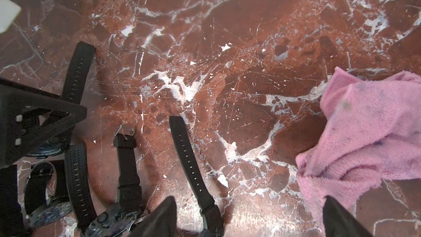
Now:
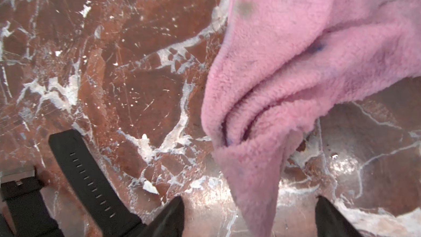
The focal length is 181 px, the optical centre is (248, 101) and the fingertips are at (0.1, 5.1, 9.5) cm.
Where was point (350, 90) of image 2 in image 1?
[386, 172]
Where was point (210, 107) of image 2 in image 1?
[323, 154]
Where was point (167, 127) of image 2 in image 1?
[254, 145]
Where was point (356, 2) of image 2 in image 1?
[403, 127]
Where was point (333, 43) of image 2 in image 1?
[389, 145]
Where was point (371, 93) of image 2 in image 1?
[397, 179]
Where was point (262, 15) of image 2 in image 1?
[353, 112]
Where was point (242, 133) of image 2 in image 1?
[342, 175]
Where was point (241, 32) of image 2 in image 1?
[341, 117]
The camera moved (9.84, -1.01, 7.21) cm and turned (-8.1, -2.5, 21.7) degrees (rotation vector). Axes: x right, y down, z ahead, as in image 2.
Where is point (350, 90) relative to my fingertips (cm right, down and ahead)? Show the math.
In image 1: (386, 172)
Lens distortion: small
Without the rotation = (386, 172) rotated by (8.1, 2.5, -21.7) degrees = (407, 89)
Parallax in x = 407 − 350 = 57 px
Pixels from centre = 407 − 248 = 159 px
Depth = (focal length × move right − pixels from centre × move ahead) ÷ parallax = (181 × 9.84 − 159 × 7.21) ÷ 57 = (1781.04 − 1146.39) ÷ 57 = 634.65 ÷ 57 = 11.1 cm
Right of the camera = (x − centre x) × depth ÷ focal length = (350 − 248) × 11.1 ÷ 181 = 6.3 cm
Down from the camera = (y − centre y) × depth ÷ focal length = (90 − 101) × 11.1 ÷ 181 = -0.7 cm
Offset = (right, down, depth) − fingertips = (6.3, -0.7, 11.1) − (0.1, 5.1, 9.5) = (6.2, -5.8, 1.6) cm
Would the fingertips close on that exact spot? no
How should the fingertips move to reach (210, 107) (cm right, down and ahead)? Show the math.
In image 1: (323, 154)
Lens distortion: small
Without the rotation = (323, 154) rotated by (8.1, 2.5, -21.7) degrees = (340, 96)
Parallax in x = 340 − 210 = 130 px
Pixels from centre = 340 − 248 = 92 px
Depth = (focal length × move right − pixels from centre × move ahead) ÷ parallax = (181 × 9.84 − 92 × 7.21) ÷ 130 = (1781.04 − 663.32) ÷ 130 = 1117.72 ÷ 130 = 8.6 cm
Right of the camera = (x − centre x) × depth ÷ focal length = (210 − 248) × 8.6 ÷ 181 = -1.8 cm
Down from the camera = (y − centre y) × depth ÷ focal length = (107 − 101) × 8.6 ÷ 181 = 0.3 cm
Offset = (right, down, depth) − fingertips = (-1.8, 0.3, 8.6) − (0.1, 5.1, 9.5) = (-1.9, -4.8, -0.9) cm
Would the fingertips close on that exact spot? no
